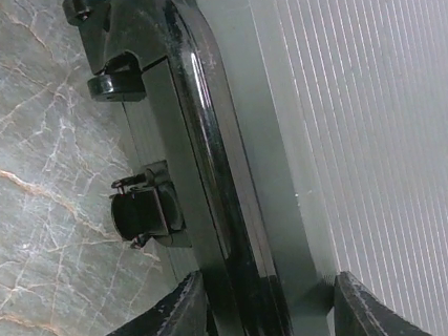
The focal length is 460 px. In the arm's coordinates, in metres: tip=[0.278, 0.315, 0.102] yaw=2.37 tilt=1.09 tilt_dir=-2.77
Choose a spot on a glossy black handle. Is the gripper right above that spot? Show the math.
Glossy black handle: pixel (216, 175)
Going straight down, the gripper lands at: (271, 280)
Gap right in the picture: about -0.029 m
Gap up in the picture: about 0.031 m
Picture right, in the arm's axes = (cos(yaw), sin(yaw)) = (cos(2.37), sin(2.37)) = (-0.717, 0.697)
Picture up, in the arm's axes = (-sin(yaw), cos(yaw)) = (-0.697, -0.717)
Move = gap right * picture right + gap up * picture up = -0.029 * (-0.717, 0.697) + 0.031 * (-0.697, -0.717) = (-0.001, -0.042) m
New position = tip + move = (0.278, 0.315) + (-0.001, -0.042) = (0.277, 0.273) m
Length of the move = sqrt((-0.001)^2 + (-0.042)^2) = 0.042 m
Lined up (within 0.02 m)? 0.042 >= 0.02, so no
